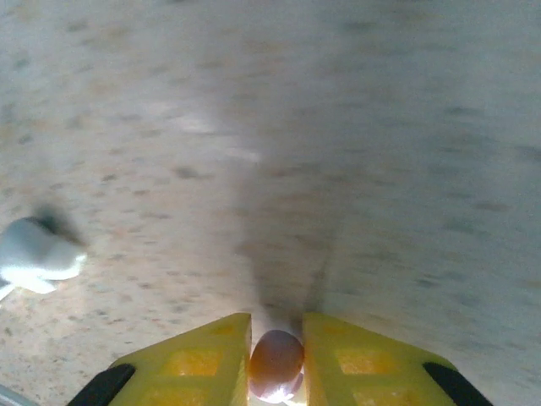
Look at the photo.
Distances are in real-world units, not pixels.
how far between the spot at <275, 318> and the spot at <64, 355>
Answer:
Around 0.111 meters
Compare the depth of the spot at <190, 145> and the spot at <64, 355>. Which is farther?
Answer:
The spot at <64, 355>
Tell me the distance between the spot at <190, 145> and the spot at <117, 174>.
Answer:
Around 0.025 meters
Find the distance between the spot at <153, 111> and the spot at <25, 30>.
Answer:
Around 0.033 meters
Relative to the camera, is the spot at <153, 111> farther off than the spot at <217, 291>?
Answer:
No
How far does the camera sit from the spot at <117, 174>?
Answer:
Around 0.086 meters
